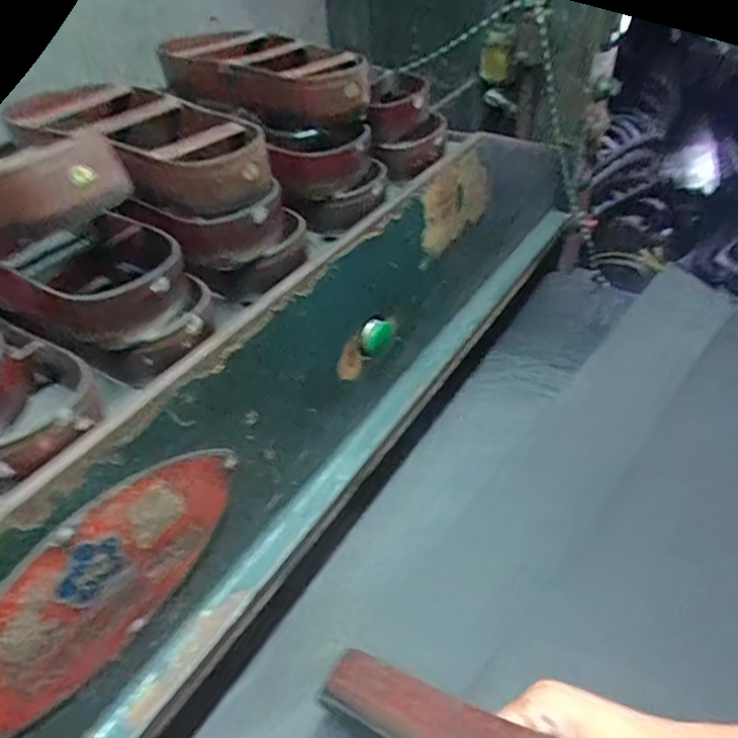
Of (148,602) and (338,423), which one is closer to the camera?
(148,602)

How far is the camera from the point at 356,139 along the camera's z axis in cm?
50.3

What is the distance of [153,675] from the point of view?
1.445ft

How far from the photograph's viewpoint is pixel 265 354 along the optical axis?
1.455 feet

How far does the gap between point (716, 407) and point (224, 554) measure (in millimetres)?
958

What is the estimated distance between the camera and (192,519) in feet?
1.41

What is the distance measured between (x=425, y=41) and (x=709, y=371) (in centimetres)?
71.1

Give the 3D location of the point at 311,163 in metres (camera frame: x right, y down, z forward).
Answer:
(-0.047, -0.169, 0.482)

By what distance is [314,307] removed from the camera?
0.47 metres

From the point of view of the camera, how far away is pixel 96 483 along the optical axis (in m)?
0.35

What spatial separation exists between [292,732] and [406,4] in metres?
0.88

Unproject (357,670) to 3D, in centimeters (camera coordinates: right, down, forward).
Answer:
(-0.9, 22.1, 42.9)

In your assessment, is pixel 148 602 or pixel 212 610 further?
pixel 212 610

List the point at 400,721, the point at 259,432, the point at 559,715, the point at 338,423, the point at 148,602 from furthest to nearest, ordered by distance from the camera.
1. the point at 338,423
2. the point at 259,432
3. the point at 148,602
4. the point at 400,721
5. the point at 559,715

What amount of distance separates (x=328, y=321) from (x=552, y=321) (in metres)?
0.43

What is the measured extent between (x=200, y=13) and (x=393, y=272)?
130.2 cm

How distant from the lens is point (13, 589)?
0.32 m

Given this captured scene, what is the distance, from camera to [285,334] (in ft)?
1.49

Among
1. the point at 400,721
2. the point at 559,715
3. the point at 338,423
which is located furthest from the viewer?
the point at 338,423

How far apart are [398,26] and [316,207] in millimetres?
494

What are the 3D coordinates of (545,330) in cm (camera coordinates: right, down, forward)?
(24.6, -5.4, 81.5)

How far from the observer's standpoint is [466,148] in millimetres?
598
